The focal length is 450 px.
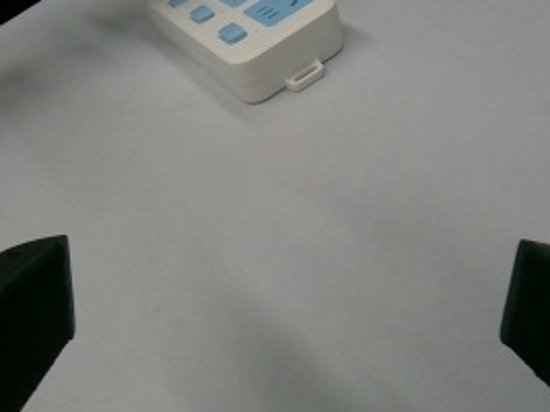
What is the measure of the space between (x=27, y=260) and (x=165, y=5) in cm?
27.9

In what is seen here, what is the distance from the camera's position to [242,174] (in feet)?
0.73

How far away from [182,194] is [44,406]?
0.366ft

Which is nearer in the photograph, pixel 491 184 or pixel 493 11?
pixel 491 184

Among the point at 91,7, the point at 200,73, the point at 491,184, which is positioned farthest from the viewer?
the point at 91,7

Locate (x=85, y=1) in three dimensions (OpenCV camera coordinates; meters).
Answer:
(-0.198, -0.214, 0.456)

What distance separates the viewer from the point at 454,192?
0.18 metres

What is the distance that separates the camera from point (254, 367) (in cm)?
15.7

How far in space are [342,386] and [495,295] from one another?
0.190 ft

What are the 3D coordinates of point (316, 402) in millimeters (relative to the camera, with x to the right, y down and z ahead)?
(13, 63, 144)

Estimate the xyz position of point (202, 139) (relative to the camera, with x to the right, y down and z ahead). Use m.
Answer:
(-0.040, -0.037, 0.248)

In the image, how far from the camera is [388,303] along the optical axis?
0.521 feet

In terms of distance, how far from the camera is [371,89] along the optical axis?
9.20 inches

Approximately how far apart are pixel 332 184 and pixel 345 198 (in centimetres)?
1.1

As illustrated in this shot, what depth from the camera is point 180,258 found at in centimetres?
19.8

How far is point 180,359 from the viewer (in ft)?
0.55

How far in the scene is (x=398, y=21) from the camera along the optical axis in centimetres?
26.5

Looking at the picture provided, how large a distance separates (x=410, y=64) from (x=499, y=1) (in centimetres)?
6.4

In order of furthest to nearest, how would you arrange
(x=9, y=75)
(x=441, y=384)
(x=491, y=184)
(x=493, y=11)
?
(x=9, y=75)
(x=493, y=11)
(x=491, y=184)
(x=441, y=384)

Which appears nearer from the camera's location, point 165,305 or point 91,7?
point 165,305

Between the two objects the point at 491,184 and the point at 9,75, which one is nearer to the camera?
the point at 491,184

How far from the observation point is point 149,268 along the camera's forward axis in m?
0.20
